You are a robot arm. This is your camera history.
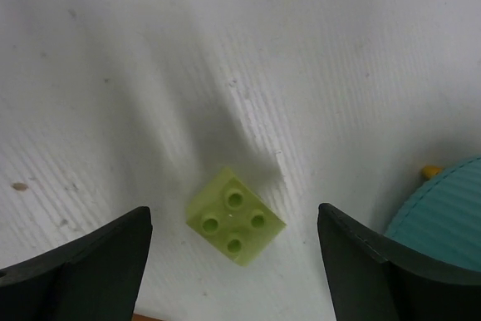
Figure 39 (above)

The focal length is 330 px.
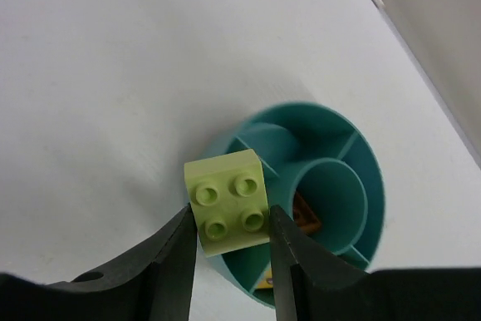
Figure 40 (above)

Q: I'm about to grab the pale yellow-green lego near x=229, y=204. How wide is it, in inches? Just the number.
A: 1.2
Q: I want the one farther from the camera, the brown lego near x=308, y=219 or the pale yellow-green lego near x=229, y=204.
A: brown lego
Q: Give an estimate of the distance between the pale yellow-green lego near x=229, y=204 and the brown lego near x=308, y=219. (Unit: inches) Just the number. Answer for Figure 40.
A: 5.6
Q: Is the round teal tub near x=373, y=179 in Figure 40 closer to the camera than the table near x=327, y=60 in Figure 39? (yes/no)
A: no
